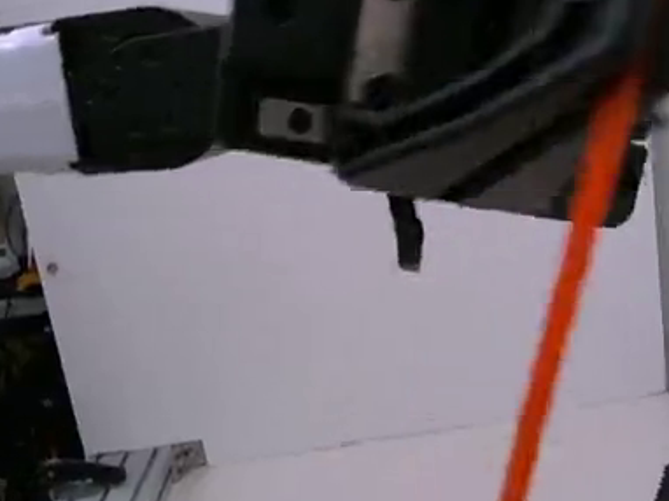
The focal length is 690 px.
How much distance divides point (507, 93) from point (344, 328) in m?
0.786

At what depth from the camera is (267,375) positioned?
88.8 cm

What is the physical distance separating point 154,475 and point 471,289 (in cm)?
45.7

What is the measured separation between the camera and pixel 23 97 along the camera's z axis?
0.838 feet

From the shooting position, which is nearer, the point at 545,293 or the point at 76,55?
the point at 76,55

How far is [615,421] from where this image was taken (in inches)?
33.93

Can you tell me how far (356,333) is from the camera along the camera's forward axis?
879mm

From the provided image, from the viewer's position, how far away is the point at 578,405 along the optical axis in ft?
2.982

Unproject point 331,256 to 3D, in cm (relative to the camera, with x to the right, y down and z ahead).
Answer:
(-0.4, 0.8, 85.7)

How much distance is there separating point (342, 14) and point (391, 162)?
0.141ft

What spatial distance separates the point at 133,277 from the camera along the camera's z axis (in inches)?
33.80

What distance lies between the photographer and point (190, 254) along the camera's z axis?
853 mm

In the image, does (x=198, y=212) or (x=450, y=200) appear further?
(x=198, y=212)

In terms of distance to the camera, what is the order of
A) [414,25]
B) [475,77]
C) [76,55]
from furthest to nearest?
[76,55], [414,25], [475,77]

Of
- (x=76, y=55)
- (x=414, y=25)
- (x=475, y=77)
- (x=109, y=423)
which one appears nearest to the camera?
(x=475, y=77)

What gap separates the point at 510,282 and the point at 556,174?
0.770m

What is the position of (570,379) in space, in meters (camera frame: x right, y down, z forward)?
(0.308, 0.169, 0.901)

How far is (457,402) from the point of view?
90.2 centimetres

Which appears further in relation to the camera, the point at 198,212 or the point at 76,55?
the point at 198,212

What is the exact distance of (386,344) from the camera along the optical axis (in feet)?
2.897

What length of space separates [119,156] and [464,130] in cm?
17.2

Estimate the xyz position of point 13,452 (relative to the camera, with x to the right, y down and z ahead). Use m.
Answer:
(-0.914, 0.575, 1.924)

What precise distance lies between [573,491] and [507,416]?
0.180m
